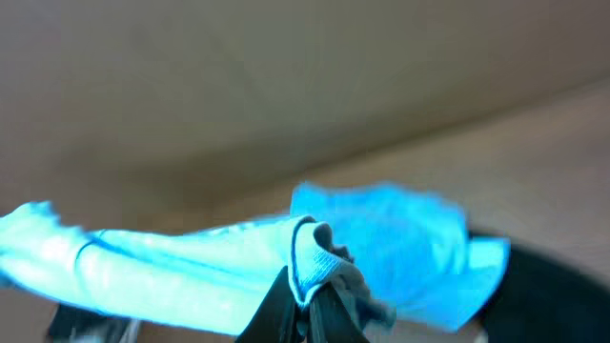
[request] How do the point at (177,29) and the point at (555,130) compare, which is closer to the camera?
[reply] point at (177,29)
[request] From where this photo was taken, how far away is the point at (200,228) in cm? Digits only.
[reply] 81.9
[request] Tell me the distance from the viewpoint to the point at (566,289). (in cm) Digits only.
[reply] 40.4
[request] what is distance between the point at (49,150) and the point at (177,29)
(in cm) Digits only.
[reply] 42.8
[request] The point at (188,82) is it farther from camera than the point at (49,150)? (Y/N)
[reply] N
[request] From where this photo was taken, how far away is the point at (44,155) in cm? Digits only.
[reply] 64.3
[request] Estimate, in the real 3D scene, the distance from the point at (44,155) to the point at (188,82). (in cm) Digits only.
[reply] 39.5
